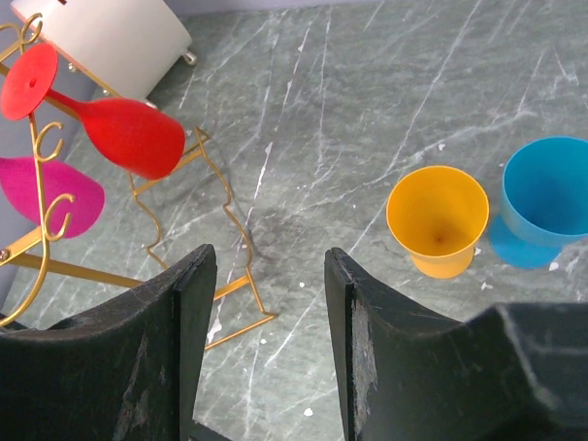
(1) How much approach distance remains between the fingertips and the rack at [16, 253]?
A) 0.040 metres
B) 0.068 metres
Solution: B
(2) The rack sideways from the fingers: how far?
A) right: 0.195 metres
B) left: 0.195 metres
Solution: B
